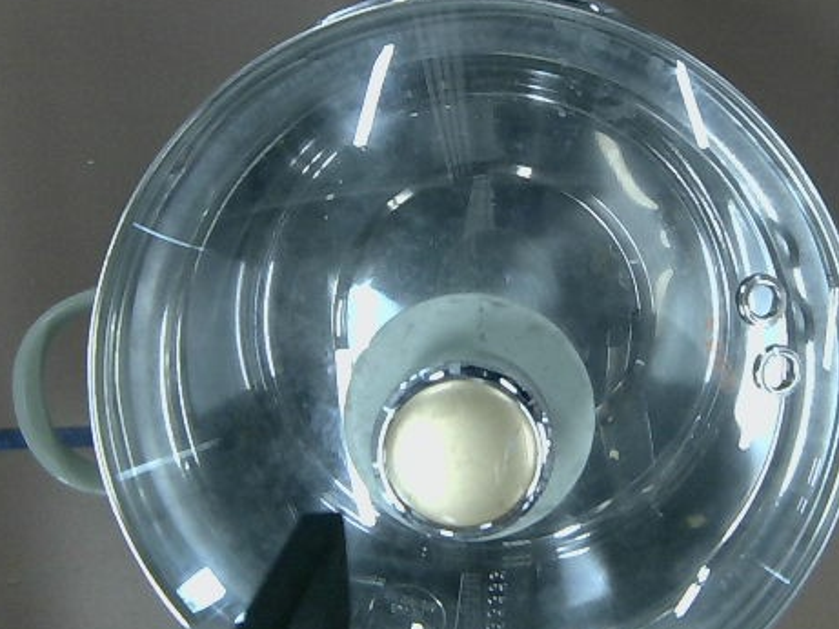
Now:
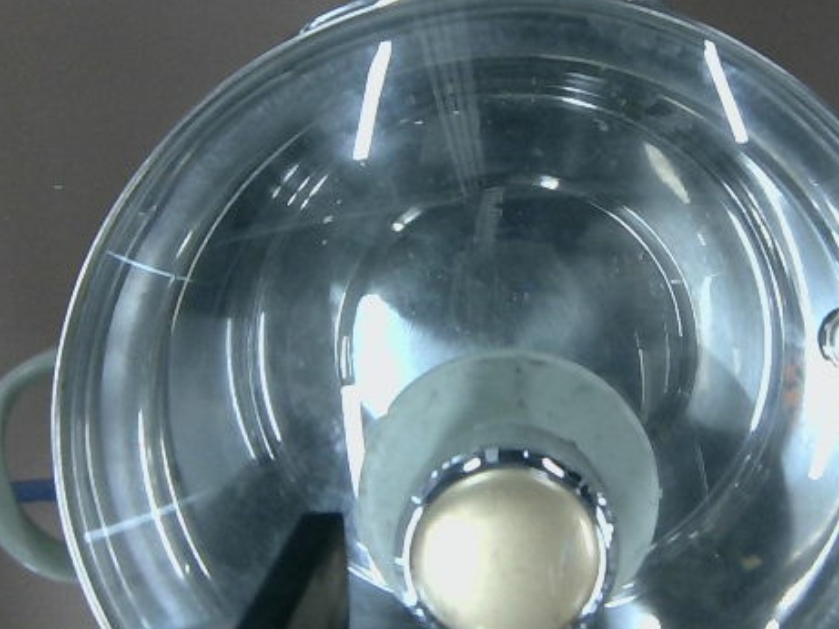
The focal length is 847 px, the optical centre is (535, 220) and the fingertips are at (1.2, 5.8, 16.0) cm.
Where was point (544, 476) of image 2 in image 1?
[497, 389]
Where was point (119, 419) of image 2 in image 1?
[144, 348]
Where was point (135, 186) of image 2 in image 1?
[169, 149]
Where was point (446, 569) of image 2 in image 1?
[413, 459]
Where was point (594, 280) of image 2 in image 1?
[563, 262]
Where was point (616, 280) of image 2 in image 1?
[583, 262]
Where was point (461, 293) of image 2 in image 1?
[445, 267]
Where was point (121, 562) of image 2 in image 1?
[146, 494]
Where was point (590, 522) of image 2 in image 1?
[531, 428]
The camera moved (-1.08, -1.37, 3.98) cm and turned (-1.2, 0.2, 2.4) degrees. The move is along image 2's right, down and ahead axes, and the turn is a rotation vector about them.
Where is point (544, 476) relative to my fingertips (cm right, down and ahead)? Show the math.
Match in image 1: (497, 389)
Lens distortion: small
With the camera's turn undone = (497, 389) rotated by (1.2, -0.2, -2.4) degrees = (501, 372)
Shift in y = 372 − 476 = -104 px
Pixels from centre = 372 − 220 = 152 px
Depth = (focal length × move down − pixels from centre × move ahead) ÷ shift = (847 × (-1.37) − 152 × 3.98) ÷ (-104) = (-1160.39 − 604.96) ÷ (-104) = -1765.35 ÷ (-104) = 17.0 cm
Right of the camera = (x − centre x) × depth ÷ focal length = (544 − 535) × 17.0 ÷ 847 = 0.2 cm
Down from the camera = (y − centre y) × depth ÷ focal length = (476 − 220) × 17.0 ÷ 847 = 5.1 cm
Offset = (right, down, depth) − fingertips = (0.2, 5.1, 17.0) − (1.2, 5.8, 16.0) = (-1.0, -0.7, 1.0) cm
Between the fingers? maybe
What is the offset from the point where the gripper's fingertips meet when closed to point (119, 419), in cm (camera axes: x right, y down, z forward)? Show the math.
Match in image 1: (144, 348)
Lens distortion: small
With the camera's turn undone = (144, 348) rotated by (1.2, -0.2, -2.4) degrees = (147, 346)
Shift in y = 346 − 419 = -73 px
Pixels from centre = 346 − 220 = 126 px
Depth = (focal length × move down − pixels from centre × move ahead) ÷ shift = (847 × (-1.37) − 126 × 3.98) ÷ (-73) = (-1160.39 − 501.48) ÷ (-73) = -1661.87 ÷ (-73) = 22.8 cm
Right of the camera = (x − centre x) × depth ÷ focal length = (119 − 535) × 22.8 ÷ 847 = -11.2 cm
Down from the camera = (y − centre y) × depth ÷ focal length = (419 − 220) × 22.8 ÷ 847 = 5.4 cm
Offset = (right, down, depth) − fingertips = (-11.2, 5.4, 22.8) − (1.2, 5.8, 16.0) = (-12.4, -0.4, 6.8) cm
Between the fingers? no
